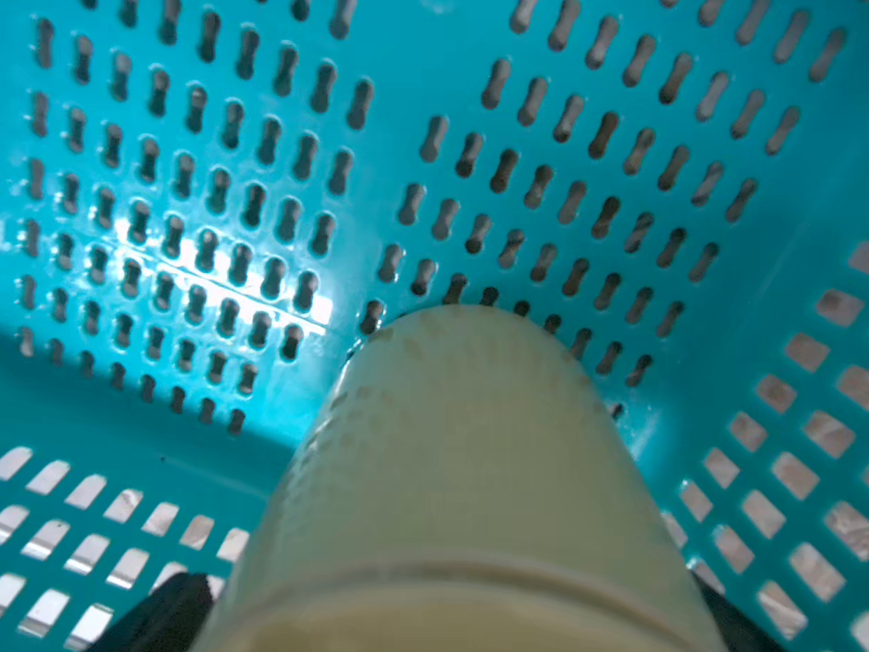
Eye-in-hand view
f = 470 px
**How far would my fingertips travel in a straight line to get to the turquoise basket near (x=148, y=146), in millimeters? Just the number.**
124

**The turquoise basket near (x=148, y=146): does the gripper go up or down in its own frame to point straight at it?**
up

